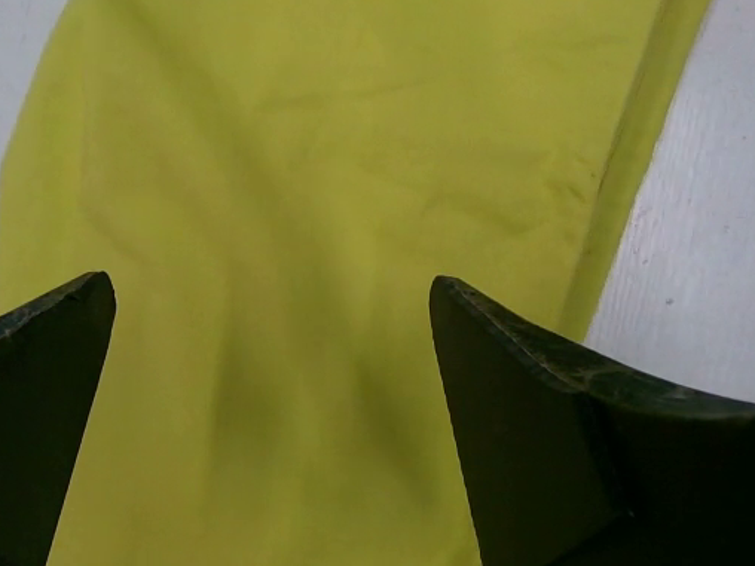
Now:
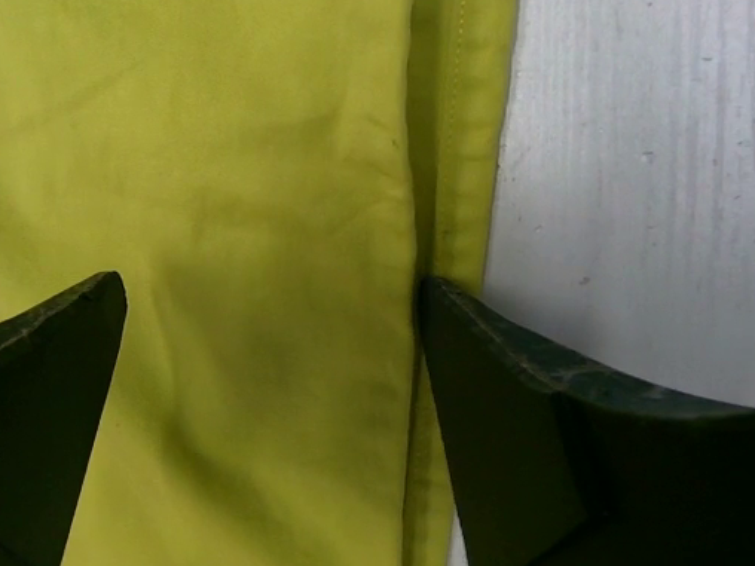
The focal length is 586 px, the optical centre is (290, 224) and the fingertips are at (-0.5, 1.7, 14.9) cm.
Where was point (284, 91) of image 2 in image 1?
[521, 126]
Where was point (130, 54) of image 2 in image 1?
[414, 73]
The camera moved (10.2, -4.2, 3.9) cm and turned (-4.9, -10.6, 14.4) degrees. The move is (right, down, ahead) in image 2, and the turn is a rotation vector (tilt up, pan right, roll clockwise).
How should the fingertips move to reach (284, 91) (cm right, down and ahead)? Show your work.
In image 1: (521, 126)
Lens distortion: small
Corrected for the turn = (521, 126) rotated by (4.9, 10.6, -14.4) degrees = (620, -14)
Shift in x = 620 - 284 = 336 px
Pixels from centre = 620 - 290 = 330 px
Depth = (focal length * move right - pixels from centre * move ahead) / shift = (586 * 10.2 - 330 * 3.9) / 336 = (5977.2 - 1287) / 336 = 4690.2 / 336 = 14.0 cm
Right of the camera = (x - centre x) * depth / focal length = (284 - 290) * 14.0 / 586 = -0.1 cm
Down from the camera = (y - centre y) * depth / focal length = (91 - 224) * 14.0 / 586 = -3.2 cm
Offset = (right, down, depth) - fingertips = (-0.1, -3.2, 14.0) - (-0.5, 1.7, 14.9) = (0.4, -4.9, -0.9) cm
Is that point where the fingertips would close? no
